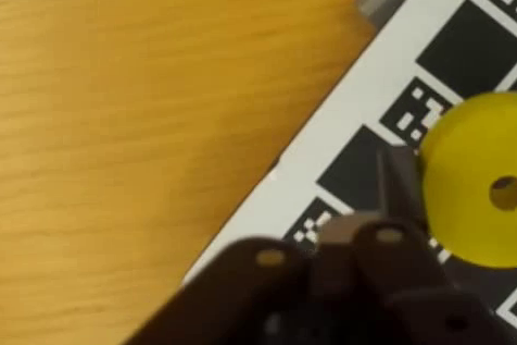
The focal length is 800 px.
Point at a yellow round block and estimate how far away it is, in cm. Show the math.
Pixel: (505, 148)
Opposite edges: (503, 94), (513, 265)
Apparent span = √((513 - 503)² + (265 - 94)²) = 171 px
Real span ≈ 3.6 cm
Distance from the camera = focal length · real span / apparent span = 800 · 3.6 / 171 = 16.8 cm
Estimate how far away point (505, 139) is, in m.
0.159
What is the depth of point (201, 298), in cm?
10.8
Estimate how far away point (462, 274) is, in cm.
20.9
